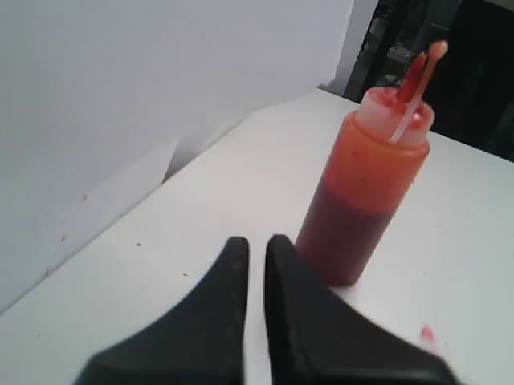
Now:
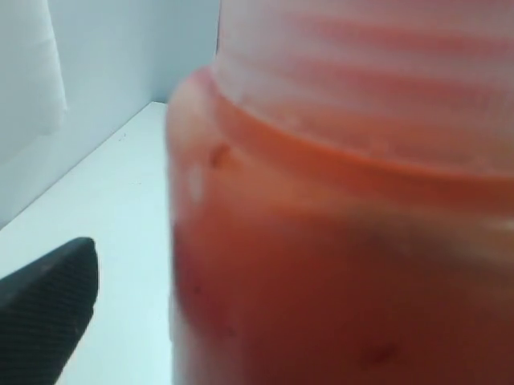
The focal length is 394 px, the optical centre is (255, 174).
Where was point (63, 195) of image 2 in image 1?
[232, 144]
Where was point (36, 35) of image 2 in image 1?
[341, 21]
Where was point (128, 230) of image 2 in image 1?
[283, 182]
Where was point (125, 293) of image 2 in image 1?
[285, 226]
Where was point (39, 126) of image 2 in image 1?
[319, 82]
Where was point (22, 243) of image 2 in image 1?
[209, 172]
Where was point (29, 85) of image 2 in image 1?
[325, 54]
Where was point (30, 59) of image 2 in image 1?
[333, 37]
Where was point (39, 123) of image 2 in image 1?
[320, 80]
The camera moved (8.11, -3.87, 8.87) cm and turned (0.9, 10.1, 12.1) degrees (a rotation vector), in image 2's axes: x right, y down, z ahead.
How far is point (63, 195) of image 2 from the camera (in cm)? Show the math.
In image 1: (232, 144)
Lens distortion: small
With the camera's turn undone = (232, 144) rotated by (-0.9, -10.1, -12.1) degrees = (156, 163)
Disparity in x = 156 - 63 = 93 px
Pixels from centre = 156 - 255 = -99 px
Depth = (focal length * move right - pixels from centre * move ahead) / disparity = (394 * 8.11 - (-99) * 8.87) / 93 = (3195.34 - (-878.13)) / 93 = 4073.47 / 93 = 43.8 cm
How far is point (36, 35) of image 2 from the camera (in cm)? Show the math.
In image 1: (341, 21)
Lens distortion: small
With the camera's turn undone = (341, 21) rotated by (-0.9, -10.1, -12.1) degrees = (238, 23)
Disparity in x = 238 - 36 = 202 px
Pixels from centre = 238 - 255 = -17 px
Depth = (focal length * move right - pixels from centre * move ahead) / disparity = (394 * 8.11 - (-17) * 8.87) / 202 = (3195.34 - (-150.79)) / 202 = 3346.13 / 202 = 16.6 cm
